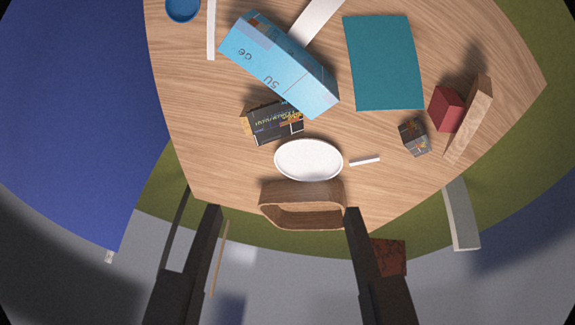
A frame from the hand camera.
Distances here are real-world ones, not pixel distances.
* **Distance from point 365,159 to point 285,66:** 28.1 cm
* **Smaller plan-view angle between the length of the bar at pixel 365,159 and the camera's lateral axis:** 28 degrees
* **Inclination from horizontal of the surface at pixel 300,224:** 90 degrees
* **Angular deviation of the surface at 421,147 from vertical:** 68 degrees
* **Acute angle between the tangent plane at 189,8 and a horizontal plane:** 0 degrees
